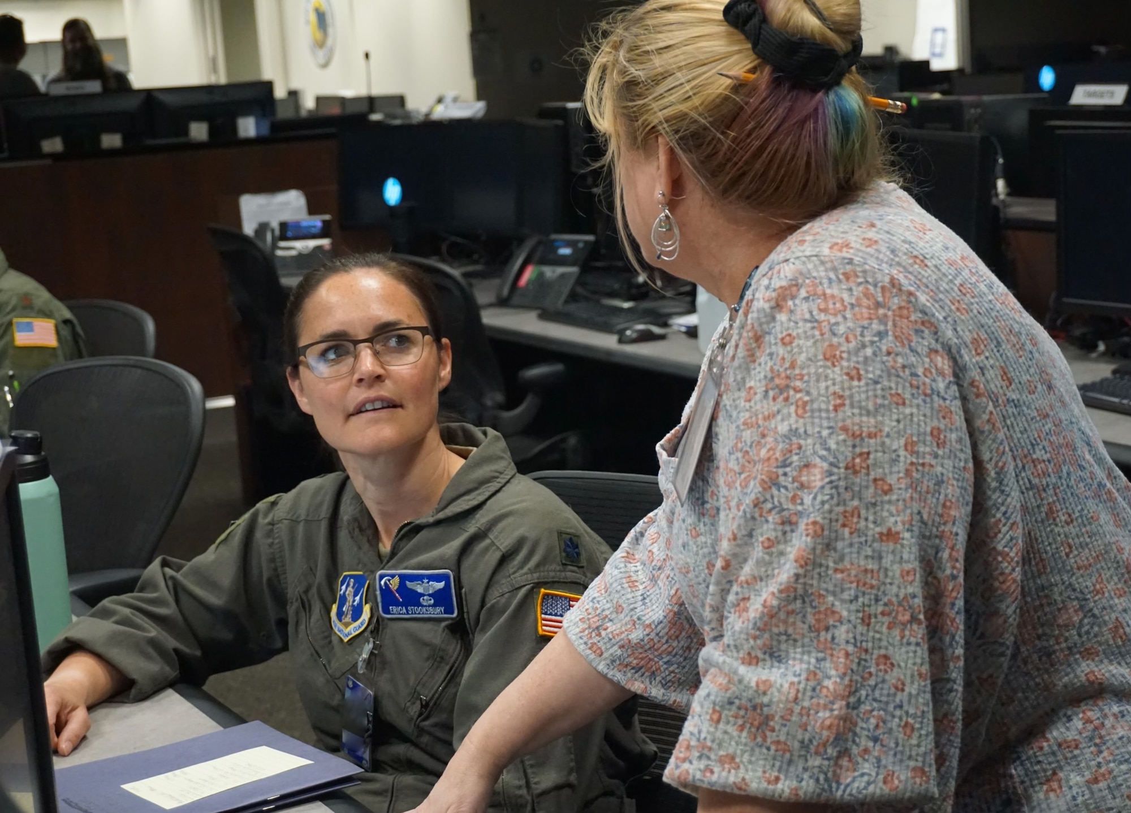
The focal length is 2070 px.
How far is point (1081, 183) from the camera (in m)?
3.473
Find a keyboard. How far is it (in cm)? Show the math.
Pixel: (615, 313)
Opposite edges: (538, 316), (693, 308)
Size in pixels = sqrt((693 - 538)^2 + (316 - 308)^2) = 155 px
True size ≈ 32.5 cm
Distance = focal length * true size / size in pixels = 2070 * 32.5 / 155 = 434.0 cm
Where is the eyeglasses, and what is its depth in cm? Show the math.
Pixel: (347, 350)
Opposite edges: (299, 358), (431, 333)
Size in pixels = sqrt((431 - 299)^2 + (358 - 333)^2) = 134 px
True size ≈ 15.4 cm
Distance = focal length * true size / size in pixels = 2070 * 15.4 / 134 = 237.9 cm
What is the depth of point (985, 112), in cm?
499.6
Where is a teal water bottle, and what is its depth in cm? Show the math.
Pixel: (43, 536)
Opposite edges: (29, 432), (52, 640)
Size in pixels = sqrt((52 - 29)^2 + (640 - 432)^2) = 209 px
True size ≈ 23.9 cm
Distance = focal length * true size / size in pixels = 2070 * 23.9 / 209 = 236.7 cm
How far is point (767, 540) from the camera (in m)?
1.610
